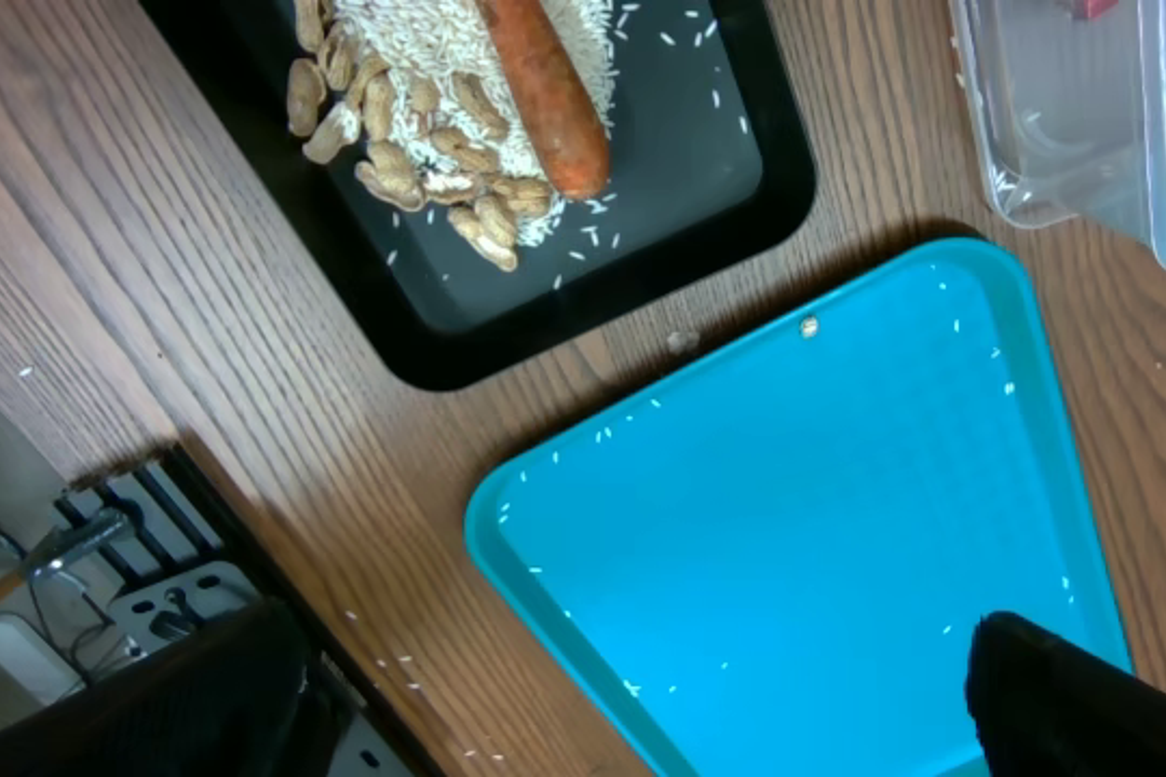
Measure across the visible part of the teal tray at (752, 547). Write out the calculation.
Physical size ~ 30.8 cm
Edge pixels: (590, 697), (1072, 445)
Size in the image = sqrt((1072 - 590)**2 + (697 - 445)**2) = 544 px
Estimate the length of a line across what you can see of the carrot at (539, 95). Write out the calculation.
Physical size ~ 2.5 cm
Edge pixels: (517, 106), (579, 77)
Size in the image = sqrt((579 - 517)**2 + (106 - 77)**2) = 68 px
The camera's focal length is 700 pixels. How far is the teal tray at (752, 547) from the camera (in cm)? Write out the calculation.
Distance from the camera = focal length * physical size / size in the image = 700 * 30.8 / 544 = 39.6 cm
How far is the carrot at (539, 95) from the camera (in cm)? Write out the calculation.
Distance from the camera = focal length * physical size / size in the image = 700 * 2.5 / 68 = 25.7 cm
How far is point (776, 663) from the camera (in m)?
0.44
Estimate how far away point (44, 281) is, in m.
0.29
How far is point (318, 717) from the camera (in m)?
0.36
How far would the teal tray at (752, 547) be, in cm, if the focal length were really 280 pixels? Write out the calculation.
Distance from the camera = focal length * physical size / size in the image = 280 * 30.8 / 544 = 15.9 cm
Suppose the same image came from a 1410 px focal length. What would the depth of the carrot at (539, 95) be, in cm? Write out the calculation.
Distance from the camera = focal length * physical size / size in the image = 1410 * 2.5 / 68 = 51.8 cm
